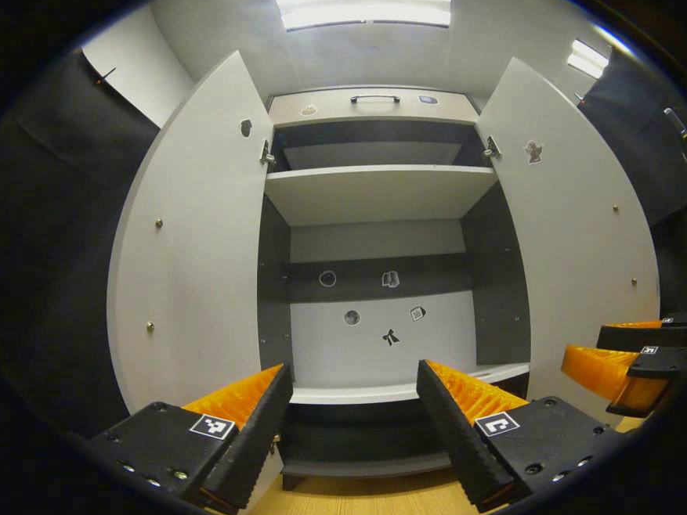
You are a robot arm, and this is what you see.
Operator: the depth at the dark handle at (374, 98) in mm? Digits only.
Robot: 427
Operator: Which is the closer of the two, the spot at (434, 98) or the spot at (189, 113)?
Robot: spot at (189, 113)
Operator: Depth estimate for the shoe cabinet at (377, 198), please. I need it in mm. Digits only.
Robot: 477
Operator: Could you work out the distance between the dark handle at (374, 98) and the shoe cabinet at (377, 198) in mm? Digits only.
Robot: 255
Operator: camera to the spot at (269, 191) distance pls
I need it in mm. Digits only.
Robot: 431
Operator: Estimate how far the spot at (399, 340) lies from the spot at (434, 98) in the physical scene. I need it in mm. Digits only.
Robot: 645
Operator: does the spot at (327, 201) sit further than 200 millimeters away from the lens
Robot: yes
